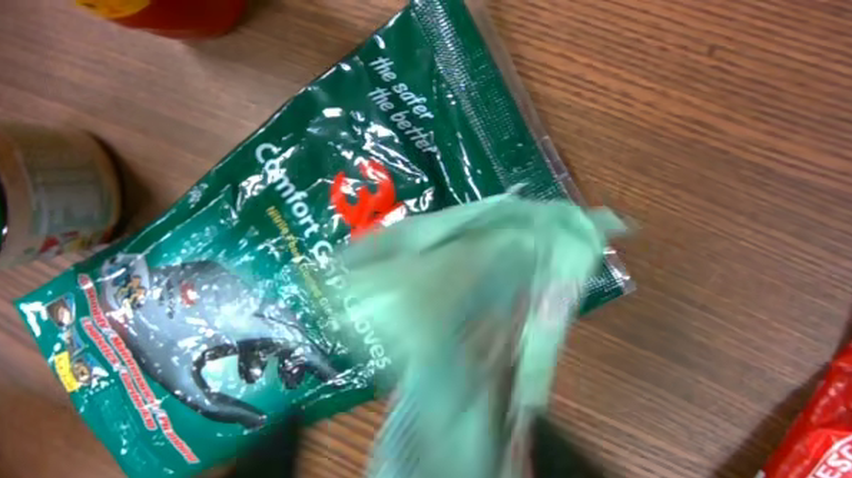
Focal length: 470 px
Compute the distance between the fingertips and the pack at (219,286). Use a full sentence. The straight-line distance between the gripper tips and the pack at (219,286) is 15.2 cm.
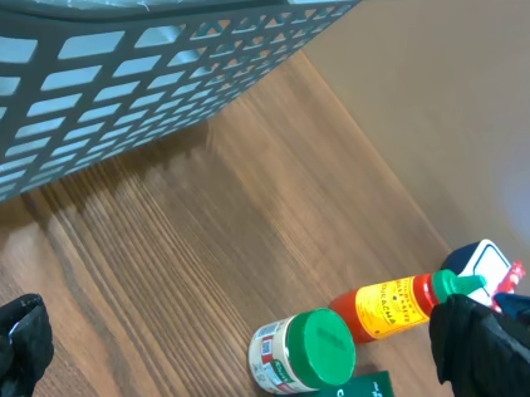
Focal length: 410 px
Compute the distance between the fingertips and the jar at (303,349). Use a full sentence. The straight-line distance between the gripper tips and the jar at (303,349) is 28.0 cm.
